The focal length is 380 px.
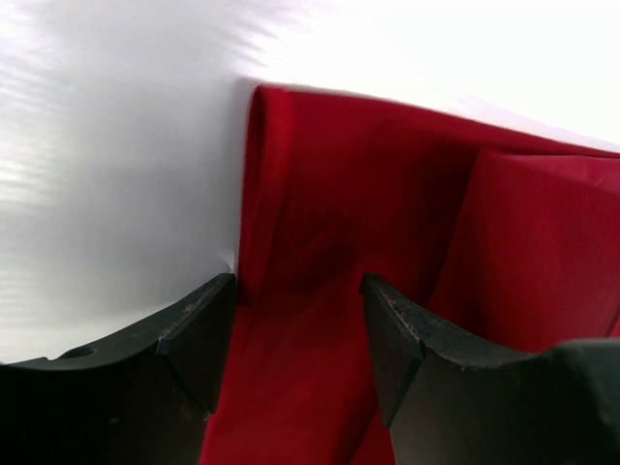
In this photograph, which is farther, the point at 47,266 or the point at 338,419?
the point at 338,419

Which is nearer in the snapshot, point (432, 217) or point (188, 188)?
point (188, 188)

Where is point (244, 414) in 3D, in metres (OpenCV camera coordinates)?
(-0.032, 0.084, 0.179)

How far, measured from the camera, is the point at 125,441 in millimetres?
67

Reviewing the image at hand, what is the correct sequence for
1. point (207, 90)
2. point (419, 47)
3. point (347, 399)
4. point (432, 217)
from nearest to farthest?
point (207, 90) → point (419, 47) → point (432, 217) → point (347, 399)

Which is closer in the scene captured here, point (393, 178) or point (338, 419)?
point (393, 178)

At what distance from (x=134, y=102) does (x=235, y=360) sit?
106mm

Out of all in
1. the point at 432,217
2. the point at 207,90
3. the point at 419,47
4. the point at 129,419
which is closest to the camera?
the point at 129,419

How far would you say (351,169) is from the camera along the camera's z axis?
137mm

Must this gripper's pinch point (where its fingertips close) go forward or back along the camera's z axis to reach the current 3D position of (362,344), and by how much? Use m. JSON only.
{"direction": "forward", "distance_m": 0.041}

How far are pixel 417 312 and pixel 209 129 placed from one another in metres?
0.084

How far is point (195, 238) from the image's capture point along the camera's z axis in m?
0.136

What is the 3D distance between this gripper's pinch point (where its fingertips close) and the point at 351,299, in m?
0.034

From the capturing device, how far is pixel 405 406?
0.085 m

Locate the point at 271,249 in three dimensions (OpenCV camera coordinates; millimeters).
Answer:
(-15, 4, 140)

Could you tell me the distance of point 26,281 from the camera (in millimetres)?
120

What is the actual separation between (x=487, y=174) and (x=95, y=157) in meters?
0.140

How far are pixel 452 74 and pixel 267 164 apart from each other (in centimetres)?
8.2

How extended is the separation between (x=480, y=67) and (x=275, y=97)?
0.088 m

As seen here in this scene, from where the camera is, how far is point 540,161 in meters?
0.143

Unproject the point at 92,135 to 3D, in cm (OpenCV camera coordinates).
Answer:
(-6.4, -3.0, 10.8)

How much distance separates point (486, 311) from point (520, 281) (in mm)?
19

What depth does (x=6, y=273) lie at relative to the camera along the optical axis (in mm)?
117

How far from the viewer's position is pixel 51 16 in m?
0.093

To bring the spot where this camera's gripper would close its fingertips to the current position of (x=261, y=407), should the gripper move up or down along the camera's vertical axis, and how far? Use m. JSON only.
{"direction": "down", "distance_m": 0.065}

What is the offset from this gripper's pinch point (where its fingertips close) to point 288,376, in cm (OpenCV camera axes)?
(-0.6, 4.9, 2.8)

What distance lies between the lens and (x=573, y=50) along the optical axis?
16.4cm
